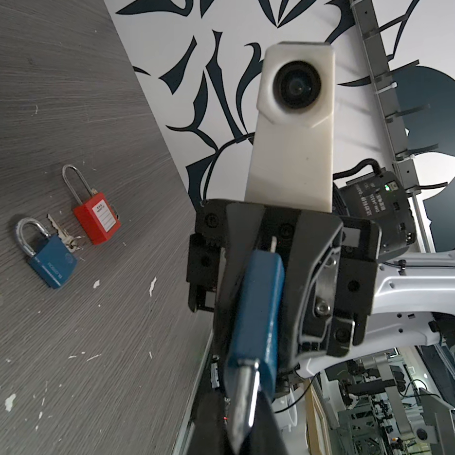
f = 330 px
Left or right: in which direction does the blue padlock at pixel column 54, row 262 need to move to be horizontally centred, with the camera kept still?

right

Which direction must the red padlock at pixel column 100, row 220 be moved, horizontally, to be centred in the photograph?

right

